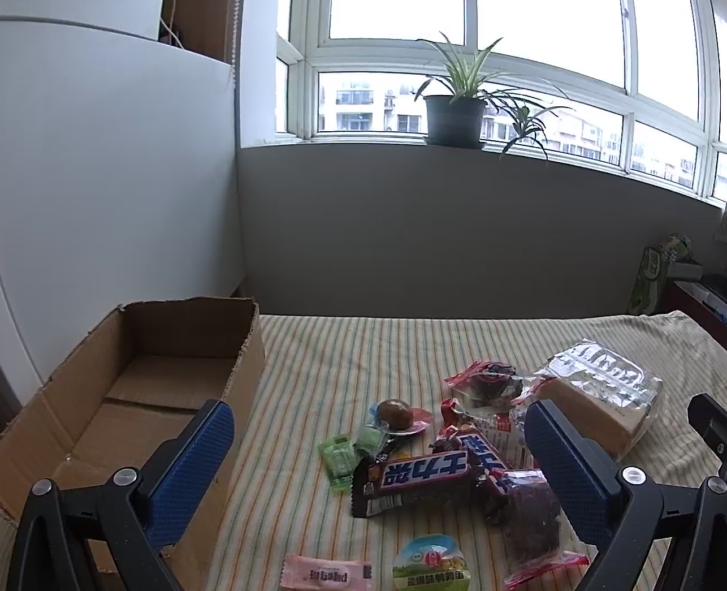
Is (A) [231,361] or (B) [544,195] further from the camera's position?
(B) [544,195]

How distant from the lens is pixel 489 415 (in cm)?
24.4

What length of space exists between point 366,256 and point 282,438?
1.965ft

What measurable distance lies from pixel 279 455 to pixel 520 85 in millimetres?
1620

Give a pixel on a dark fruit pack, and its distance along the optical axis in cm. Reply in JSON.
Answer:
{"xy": [531, 514], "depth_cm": 14.6}

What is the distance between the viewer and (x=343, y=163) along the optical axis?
2.346 feet

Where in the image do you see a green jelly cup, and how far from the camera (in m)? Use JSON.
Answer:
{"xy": [432, 582], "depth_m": 0.129}

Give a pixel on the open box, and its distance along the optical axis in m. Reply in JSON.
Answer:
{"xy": [121, 406], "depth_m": 0.247}

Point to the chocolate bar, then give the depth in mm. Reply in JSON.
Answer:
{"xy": [415, 483], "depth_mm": 183}

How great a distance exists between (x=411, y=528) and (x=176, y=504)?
6.22 inches

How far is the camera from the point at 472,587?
133 mm

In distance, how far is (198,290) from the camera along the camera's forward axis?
59.0 cm

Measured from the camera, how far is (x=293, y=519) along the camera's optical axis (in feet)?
0.582

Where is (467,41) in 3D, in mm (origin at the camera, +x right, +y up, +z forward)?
(426, 1088, 1148)

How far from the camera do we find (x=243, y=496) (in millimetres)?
190

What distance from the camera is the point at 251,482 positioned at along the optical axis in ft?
0.663

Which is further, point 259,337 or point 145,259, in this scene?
point 145,259

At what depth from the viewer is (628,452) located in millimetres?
201

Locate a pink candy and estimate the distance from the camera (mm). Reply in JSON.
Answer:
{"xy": [327, 574], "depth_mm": 143}

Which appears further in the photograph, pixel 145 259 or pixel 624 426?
pixel 145 259

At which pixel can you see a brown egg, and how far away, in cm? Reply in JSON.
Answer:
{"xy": [393, 413], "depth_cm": 24.3}

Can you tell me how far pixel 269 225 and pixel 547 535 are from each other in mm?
775

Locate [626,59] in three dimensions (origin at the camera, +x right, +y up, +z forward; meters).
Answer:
(1.304, 1.211, 1.065)
